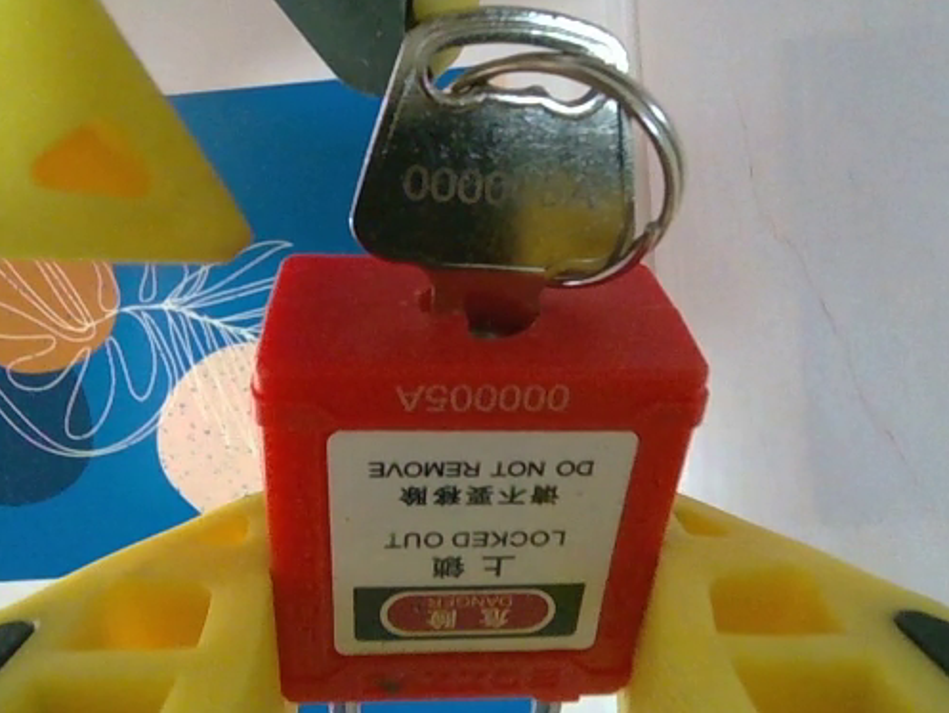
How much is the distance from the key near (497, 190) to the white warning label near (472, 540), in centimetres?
Close to 3.2 centimetres.

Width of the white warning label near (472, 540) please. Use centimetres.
It's about 2.6 centimetres across.

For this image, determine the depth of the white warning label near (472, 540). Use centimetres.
Around 6.9 centimetres.

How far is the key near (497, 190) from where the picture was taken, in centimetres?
The depth is 6.3 centimetres.

